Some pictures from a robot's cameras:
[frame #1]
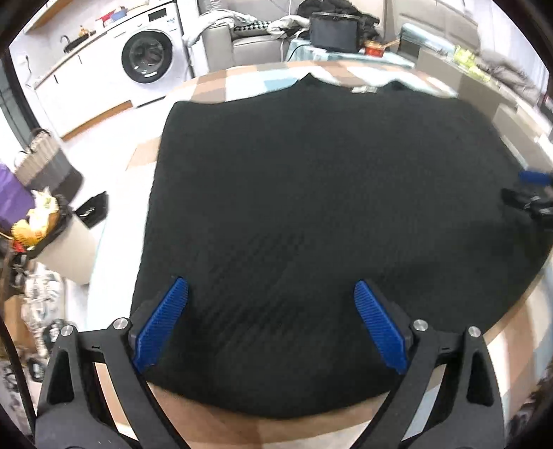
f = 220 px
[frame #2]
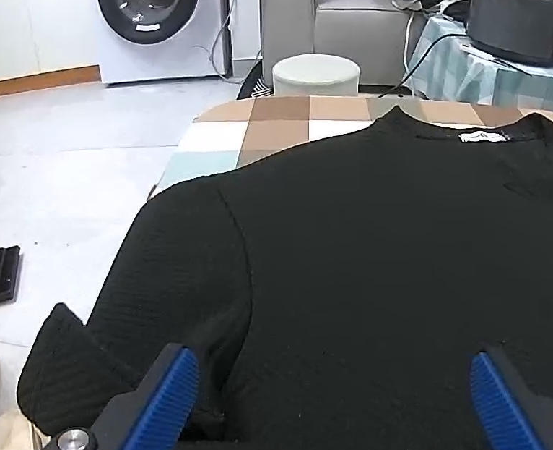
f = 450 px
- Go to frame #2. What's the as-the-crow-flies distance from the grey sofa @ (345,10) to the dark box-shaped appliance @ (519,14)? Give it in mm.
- Around 844mm.
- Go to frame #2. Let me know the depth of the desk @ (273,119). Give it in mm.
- Around 553mm.
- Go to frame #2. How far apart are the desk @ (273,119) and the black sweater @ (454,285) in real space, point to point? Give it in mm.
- Around 341mm.
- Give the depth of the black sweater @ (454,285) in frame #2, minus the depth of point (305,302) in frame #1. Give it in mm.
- 162mm.
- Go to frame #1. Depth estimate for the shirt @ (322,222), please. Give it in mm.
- Around 155mm.
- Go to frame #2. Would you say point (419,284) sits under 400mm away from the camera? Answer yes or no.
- Yes.
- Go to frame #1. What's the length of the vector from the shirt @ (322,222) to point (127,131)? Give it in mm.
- Around 2085mm.
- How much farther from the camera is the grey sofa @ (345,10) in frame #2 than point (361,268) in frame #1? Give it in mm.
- 1507mm.
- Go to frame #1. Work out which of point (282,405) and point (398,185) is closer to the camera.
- Point (282,405).
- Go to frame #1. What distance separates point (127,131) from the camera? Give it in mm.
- Around 1498mm.
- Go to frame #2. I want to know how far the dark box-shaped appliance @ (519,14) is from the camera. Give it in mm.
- Around 939mm.
